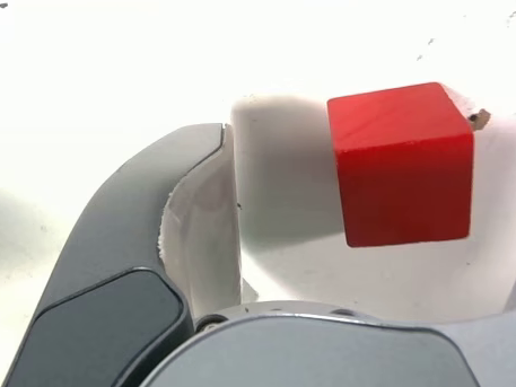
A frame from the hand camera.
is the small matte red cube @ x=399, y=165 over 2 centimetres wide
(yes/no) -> yes
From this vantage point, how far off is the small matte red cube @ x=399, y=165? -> about 0.132 metres
